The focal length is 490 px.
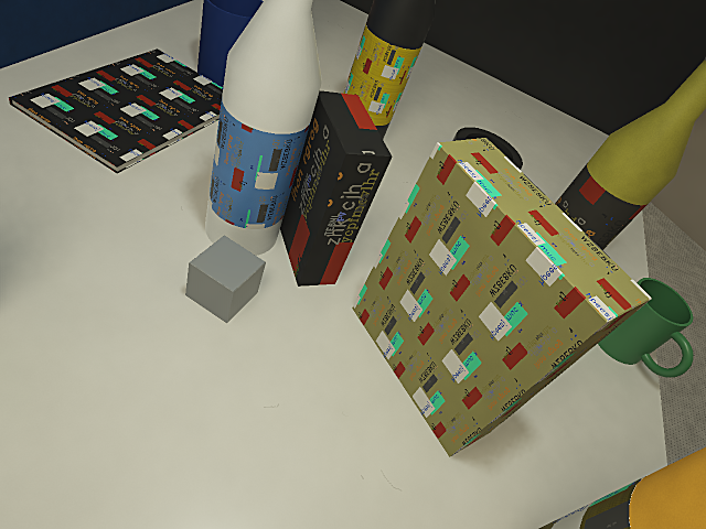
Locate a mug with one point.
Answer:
[653, 330]

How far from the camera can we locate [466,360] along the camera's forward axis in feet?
1.250

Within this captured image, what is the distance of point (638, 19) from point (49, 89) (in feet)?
3.109

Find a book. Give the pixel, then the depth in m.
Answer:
[125, 108], 0.583 m

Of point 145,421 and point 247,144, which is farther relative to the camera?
point 247,144

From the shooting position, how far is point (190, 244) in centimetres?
49.1

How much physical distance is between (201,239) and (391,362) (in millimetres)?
225

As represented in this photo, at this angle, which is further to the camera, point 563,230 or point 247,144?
point 247,144

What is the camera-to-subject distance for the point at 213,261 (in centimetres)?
42.5

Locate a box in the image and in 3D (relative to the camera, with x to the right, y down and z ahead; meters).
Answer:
[487, 292], at (0.095, 0.020, 0.349)

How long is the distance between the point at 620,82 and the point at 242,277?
0.889m

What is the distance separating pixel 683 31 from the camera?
34.34 inches

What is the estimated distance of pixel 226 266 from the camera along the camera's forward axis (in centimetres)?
42.6

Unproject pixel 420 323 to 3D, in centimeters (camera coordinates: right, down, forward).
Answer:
(5.7, 5.0, 41.6)

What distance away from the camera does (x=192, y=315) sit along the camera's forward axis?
438 millimetres

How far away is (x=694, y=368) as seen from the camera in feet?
6.941

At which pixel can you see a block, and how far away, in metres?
(224,278), 0.417 metres

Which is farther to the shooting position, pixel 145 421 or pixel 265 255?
pixel 265 255

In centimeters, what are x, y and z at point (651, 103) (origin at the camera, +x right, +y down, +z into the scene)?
(57.8, -31.3, 95.7)

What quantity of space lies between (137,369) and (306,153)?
9.29 inches

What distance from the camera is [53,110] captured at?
0.543 metres
